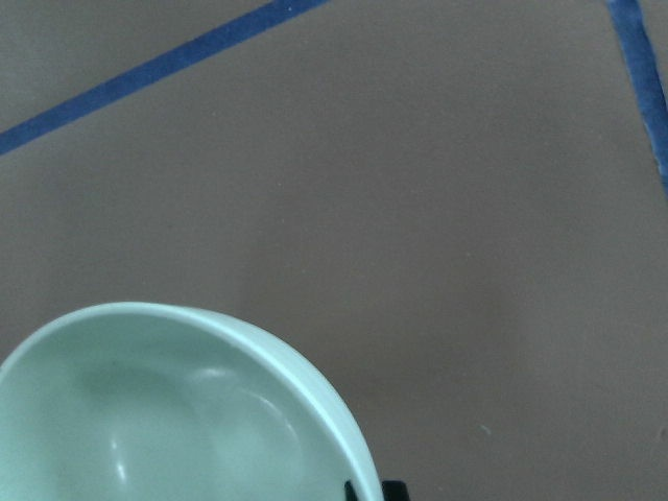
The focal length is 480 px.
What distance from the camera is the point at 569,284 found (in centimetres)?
18.4

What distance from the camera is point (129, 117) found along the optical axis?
0.728 ft

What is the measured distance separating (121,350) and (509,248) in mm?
155

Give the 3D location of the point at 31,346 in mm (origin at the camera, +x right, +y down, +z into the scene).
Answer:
(-111, 36, 176)

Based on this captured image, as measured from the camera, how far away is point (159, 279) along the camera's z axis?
227 millimetres

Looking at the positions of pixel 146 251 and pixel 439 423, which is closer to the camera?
pixel 439 423

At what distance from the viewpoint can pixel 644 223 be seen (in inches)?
6.92

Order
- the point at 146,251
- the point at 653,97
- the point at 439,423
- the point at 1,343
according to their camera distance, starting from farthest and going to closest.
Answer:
the point at 1,343 → the point at 146,251 → the point at 439,423 → the point at 653,97

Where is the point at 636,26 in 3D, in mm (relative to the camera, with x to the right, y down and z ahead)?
(107, -79, 170)

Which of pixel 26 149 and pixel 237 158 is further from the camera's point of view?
pixel 26 149

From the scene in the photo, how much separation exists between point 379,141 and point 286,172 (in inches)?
1.64

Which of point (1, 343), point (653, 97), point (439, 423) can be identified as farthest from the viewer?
point (1, 343)

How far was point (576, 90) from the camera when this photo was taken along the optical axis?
177mm

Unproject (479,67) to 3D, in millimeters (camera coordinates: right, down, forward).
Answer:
(55, -69, 184)

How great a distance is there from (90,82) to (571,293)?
9.02 inches

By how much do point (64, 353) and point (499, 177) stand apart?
178 millimetres

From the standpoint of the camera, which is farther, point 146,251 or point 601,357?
point 146,251

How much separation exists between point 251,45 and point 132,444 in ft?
0.56

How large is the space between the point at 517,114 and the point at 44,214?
0.731 ft

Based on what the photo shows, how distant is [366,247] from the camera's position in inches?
7.93

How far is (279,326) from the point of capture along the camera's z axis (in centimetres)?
21.5

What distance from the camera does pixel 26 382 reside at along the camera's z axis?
0.18 m

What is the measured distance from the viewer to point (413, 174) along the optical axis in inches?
7.63
